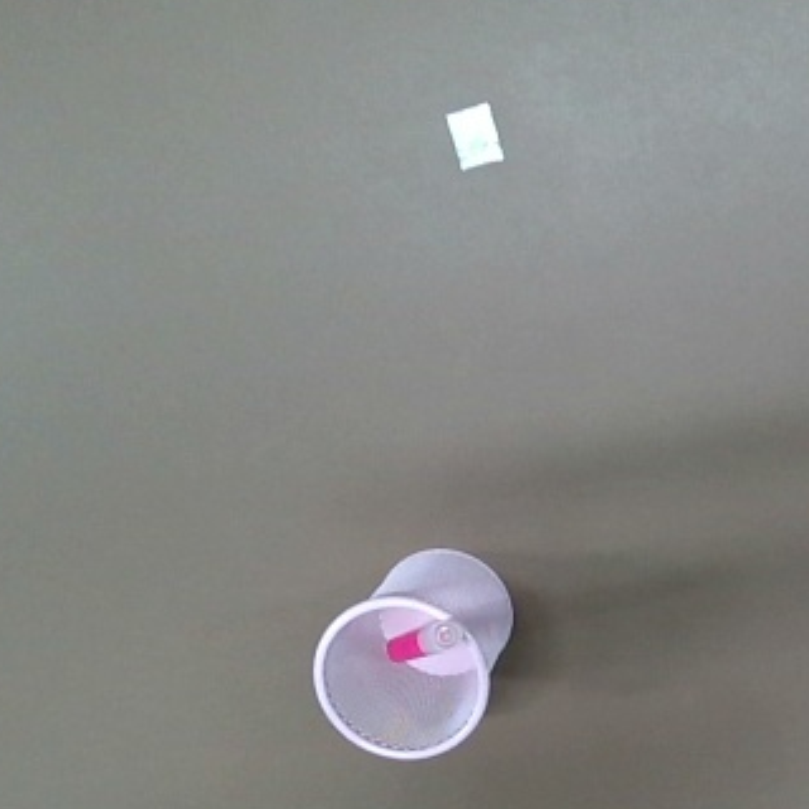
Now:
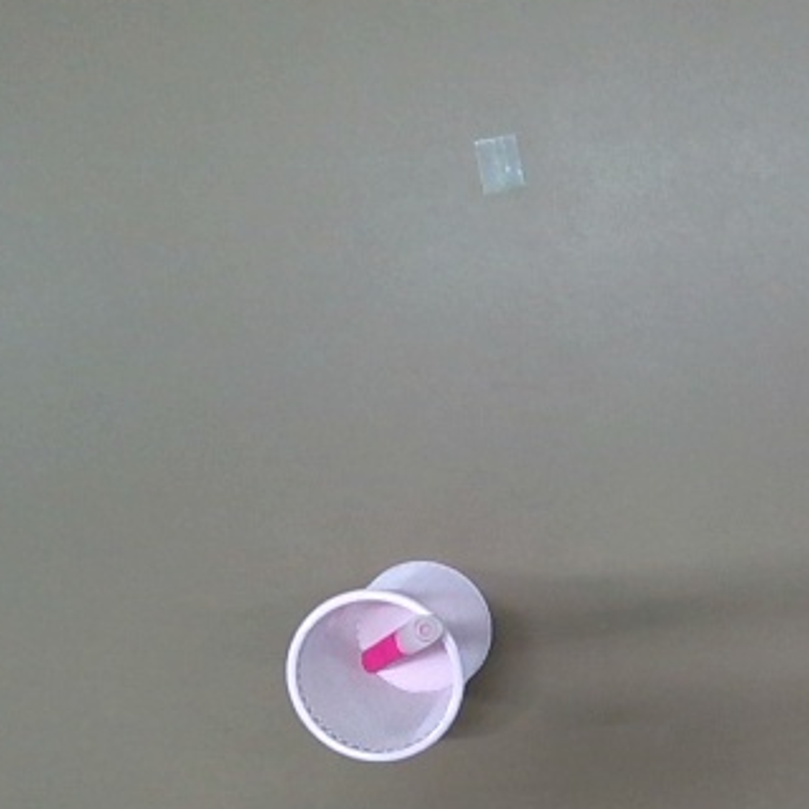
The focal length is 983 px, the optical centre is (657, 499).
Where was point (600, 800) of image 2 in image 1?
[632, 766]
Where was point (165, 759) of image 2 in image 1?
[204, 757]
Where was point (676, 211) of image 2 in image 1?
[664, 173]
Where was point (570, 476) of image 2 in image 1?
[576, 455]
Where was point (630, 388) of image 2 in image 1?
[631, 361]
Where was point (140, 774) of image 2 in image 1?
[182, 773]
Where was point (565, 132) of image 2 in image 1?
[541, 97]
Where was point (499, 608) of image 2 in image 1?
[518, 588]
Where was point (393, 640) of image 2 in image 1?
[414, 636]
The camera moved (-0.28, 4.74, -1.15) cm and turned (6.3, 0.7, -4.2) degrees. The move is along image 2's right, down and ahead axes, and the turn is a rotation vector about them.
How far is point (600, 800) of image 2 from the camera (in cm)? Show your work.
Match in image 1: (632, 766)
Lens distortion: small
Corrected for the turn = (632, 766) rotated by (-6.3, -0.7, 4.2) degrees = (595, 883)
Shift in y = 883 - 800 = 83 px
Pixels from centre = 883 - 499 = 384 px
Depth = (focal length * move down - pixels from centre * move ahead) / shift = (983 * 4.74 - 384 * (-1.15)) / 83 = (4659.42 - (-441.6)) / 83 = 5101.02 / 83 = 61.5 cm
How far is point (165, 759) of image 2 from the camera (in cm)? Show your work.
Match in image 1: (204, 757)
Lens distortion: small
Corrected for the turn = (204, 757) rotated by (-6.3, -0.7, 4.2) degrees = (151, 842)
Shift in y = 842 - 759 = 83 px
Pixels from centre = 842 - 499 = 343 px
Depth = (focal length * move down - pixels from centre * move ahead) / shift = (983 * 4.74 - 343 * (-1.15)) / 83 = (4659.42 - (-394.45)) / 83 = 5053.87 / 83 = 60.9 cm
